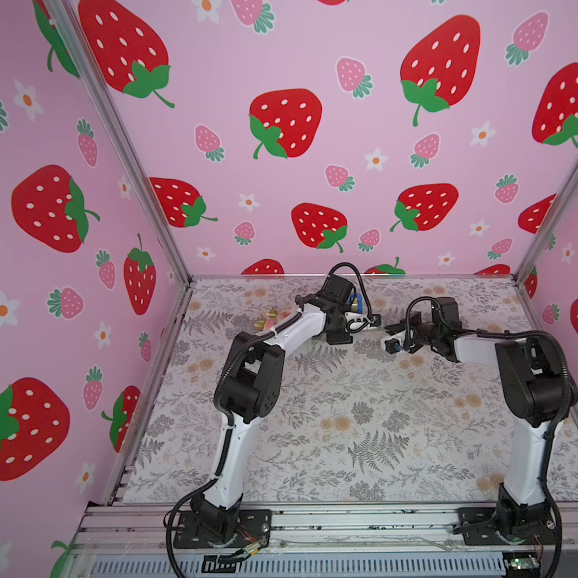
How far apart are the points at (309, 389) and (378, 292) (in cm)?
42.4
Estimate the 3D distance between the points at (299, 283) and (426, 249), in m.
0.443
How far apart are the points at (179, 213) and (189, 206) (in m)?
0.038
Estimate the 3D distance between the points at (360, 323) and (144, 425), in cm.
62.2
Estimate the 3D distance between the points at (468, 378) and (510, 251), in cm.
49.8
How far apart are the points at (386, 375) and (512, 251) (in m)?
0.629
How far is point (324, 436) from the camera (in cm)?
88.3
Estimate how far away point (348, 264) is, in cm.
88.3
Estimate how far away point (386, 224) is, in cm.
111.6
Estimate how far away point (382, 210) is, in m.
1.073
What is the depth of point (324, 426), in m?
0.898
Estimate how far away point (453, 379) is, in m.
0.984
